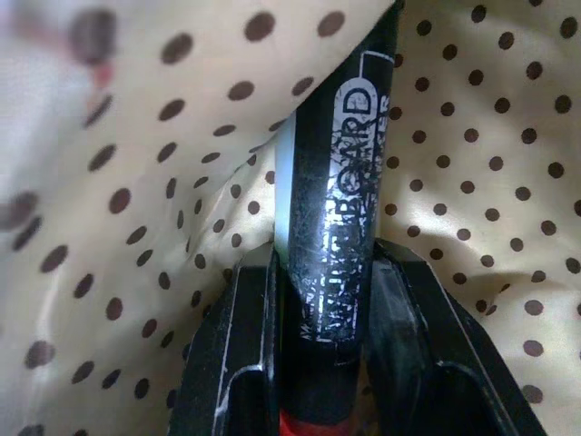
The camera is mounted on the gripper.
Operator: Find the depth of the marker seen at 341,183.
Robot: 2.9 in
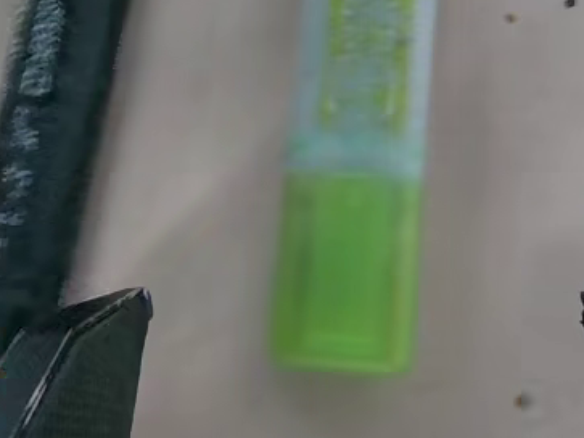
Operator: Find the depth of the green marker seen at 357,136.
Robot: 4.5 in
